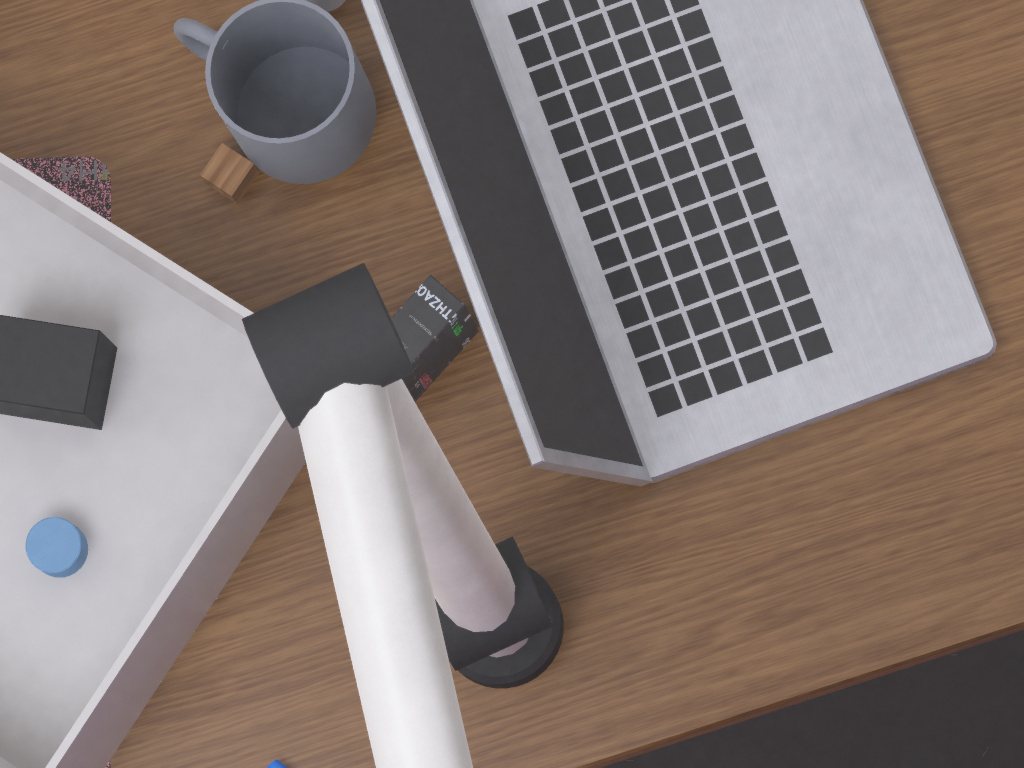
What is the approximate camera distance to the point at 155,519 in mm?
2477

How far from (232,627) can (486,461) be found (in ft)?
0.593

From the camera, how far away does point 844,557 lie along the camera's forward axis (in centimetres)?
244.3

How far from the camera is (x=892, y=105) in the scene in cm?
247.4

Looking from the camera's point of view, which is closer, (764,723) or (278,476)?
(278,476)

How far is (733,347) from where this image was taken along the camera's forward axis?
245.8cm

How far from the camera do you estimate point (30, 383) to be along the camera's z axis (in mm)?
2438

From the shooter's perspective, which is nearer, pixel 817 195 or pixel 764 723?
pixel 817 195

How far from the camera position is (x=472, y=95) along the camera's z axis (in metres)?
2.417

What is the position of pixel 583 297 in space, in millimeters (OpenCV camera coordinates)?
(43, -52, 2470)

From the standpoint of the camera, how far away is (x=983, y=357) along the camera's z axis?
8.022ft

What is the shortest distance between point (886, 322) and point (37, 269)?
0.514m

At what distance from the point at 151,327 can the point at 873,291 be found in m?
0.435

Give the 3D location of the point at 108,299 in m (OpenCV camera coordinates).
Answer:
(-0.244, -0.051, 2.503)

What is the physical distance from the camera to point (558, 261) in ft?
8.031

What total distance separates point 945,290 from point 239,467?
434mm
